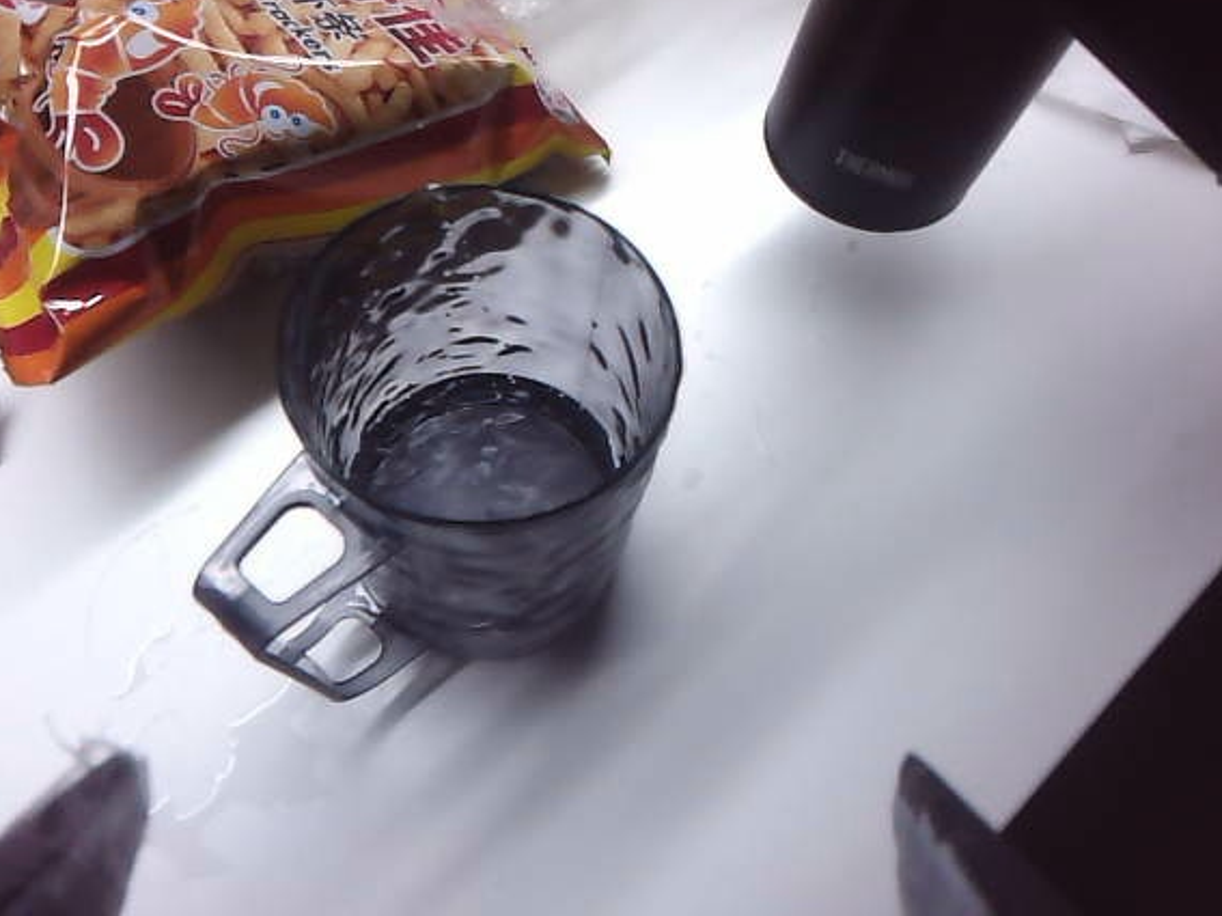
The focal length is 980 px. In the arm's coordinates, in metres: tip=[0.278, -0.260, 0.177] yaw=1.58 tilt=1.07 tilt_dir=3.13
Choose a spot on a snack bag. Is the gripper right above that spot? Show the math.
Snack bag: pixel (304, 65)
Spot straight below the gripper: below the image
Gap right in the image ≈ -0.069 m
Gap up in the image ≈ 0.197 m
Image right, in the arm's axes = (cos(yaw), sin(yaw)) = (cos(1.58), sin(1.58)) = (-0.009, 1.000)
Image up, in the arm's axes = (-sin(yaw), cos(yaw)) = (-1.000, -0.009)
Move = gap right × image right + gap up × image up = -0.069 × (-0.009, 1.000) + 0.197 × (-1.000, -0.009) = (-0.196, -0.071) m
New position = tip + move = (0.278, -0.260) + (-0.196, -0.071) = (0.082, -0.331) m
Distance to move = √((-0.196)² + (-0.071)²) = 0.208 m
Lined up (within 0.02 m)? 0.208 ≥ 0.02, so no
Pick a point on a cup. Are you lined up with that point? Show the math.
Cup: pixel (481, 350)
Spot straight below the gripper: below the image
Gap right in the image ≈ -0.018 m
Gap up in the image ≈ 0.124 m
Image right, in the arm's axes = (cos(yaw), sin(yaw)) = (cos(1.58), sin(1.58)) = (-0.009, 1.000)
Image up, in the arm's axes = (-sin(yaw), cos(yaw)) = (-1.000, -0.009)
Move = gap right × image right + gap up × image up = -0.018 × (-0.009, 1.000) + 0.124 × (-1.000, -0.009) = (-0.124, -0.019) m
New position = tip + move = (0.278, -0.260) + (-0.124, -0.019) = (0.154, -0.279) m
Distance to move = √((-0.124)² + (-0.019)²) = 0.125 m
Lined up (within 0.02 m)? 0.125 ≥ 0.02, so no
